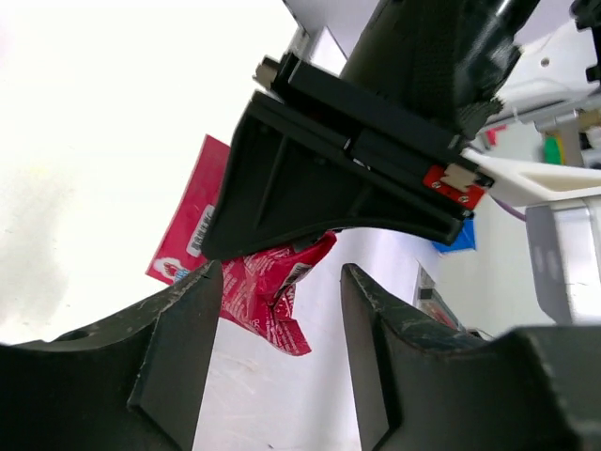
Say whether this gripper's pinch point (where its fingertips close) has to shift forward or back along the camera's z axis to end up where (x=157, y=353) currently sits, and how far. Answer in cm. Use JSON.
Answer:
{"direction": "back", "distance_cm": 6.7}

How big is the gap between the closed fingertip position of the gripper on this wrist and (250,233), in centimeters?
3.3

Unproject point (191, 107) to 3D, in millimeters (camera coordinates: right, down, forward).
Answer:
(-110, -131, 397)

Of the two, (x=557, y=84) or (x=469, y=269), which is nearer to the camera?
(x=557, y=84)

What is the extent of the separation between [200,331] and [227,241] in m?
0.068

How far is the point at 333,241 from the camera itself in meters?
0.170

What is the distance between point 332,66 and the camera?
2.153 ft

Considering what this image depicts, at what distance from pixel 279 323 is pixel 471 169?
0.106 meters

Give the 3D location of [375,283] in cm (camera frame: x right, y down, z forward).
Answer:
(2.6, 1.7, 11.8)

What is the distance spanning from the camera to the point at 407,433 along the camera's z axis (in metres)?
0.070

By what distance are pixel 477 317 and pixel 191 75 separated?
1.707 m

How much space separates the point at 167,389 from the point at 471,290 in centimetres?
192.8

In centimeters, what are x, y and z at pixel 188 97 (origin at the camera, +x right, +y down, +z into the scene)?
(-11.3, -14.2, 39.6)

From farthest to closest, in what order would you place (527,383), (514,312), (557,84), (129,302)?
(514,312) > (557,84) > (129,302) > (527,383)

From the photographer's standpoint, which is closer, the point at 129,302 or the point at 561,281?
the point at 561,281

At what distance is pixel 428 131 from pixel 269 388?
1.211ft

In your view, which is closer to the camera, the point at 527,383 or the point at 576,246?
the point at 527,383

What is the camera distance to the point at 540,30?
0.532 meters

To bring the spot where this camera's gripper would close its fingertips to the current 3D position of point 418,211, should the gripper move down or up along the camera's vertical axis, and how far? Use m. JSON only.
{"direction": "up", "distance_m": 0.023}

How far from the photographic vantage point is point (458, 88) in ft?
0.447

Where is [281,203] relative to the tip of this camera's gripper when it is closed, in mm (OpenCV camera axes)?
(0, -28, 17)

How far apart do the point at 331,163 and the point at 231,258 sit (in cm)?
6.8

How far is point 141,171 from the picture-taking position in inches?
13.36

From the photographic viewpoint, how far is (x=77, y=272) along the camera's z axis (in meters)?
0.283

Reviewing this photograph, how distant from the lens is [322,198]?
156 millimetres

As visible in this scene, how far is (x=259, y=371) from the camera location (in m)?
0.409

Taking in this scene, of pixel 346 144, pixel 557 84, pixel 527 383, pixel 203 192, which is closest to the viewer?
pixel 527 383
